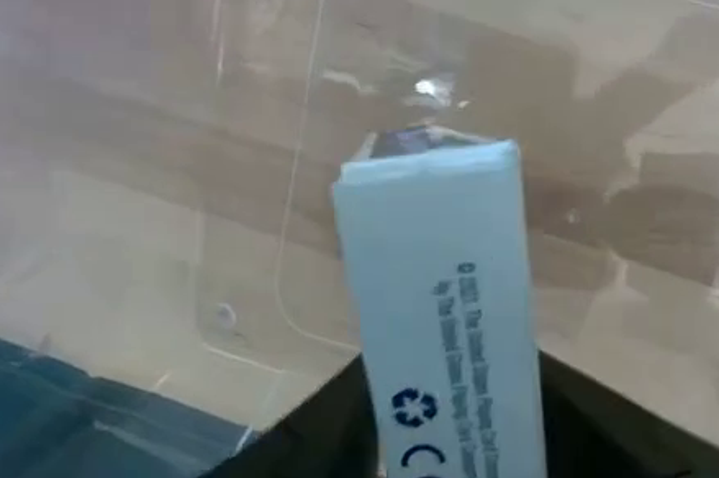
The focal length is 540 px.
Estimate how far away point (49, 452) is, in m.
0.20
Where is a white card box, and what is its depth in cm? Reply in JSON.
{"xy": [438, 310], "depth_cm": 7.2}
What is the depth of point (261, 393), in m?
0.18
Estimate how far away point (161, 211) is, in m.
0.16
